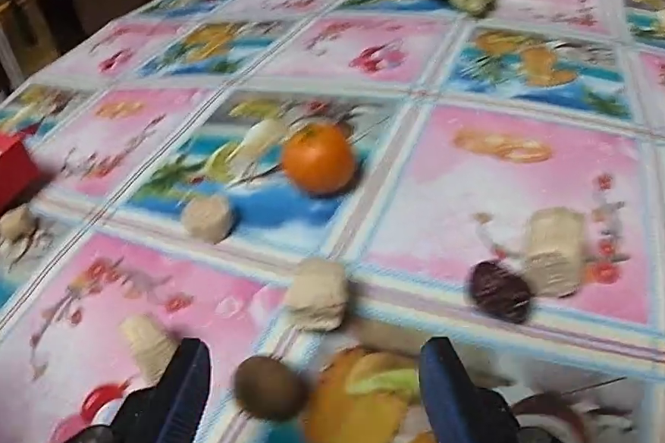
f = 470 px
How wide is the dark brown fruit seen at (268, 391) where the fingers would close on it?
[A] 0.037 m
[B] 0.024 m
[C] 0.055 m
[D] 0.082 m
B
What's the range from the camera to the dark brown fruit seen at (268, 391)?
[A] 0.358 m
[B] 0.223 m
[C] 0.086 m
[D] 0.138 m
D
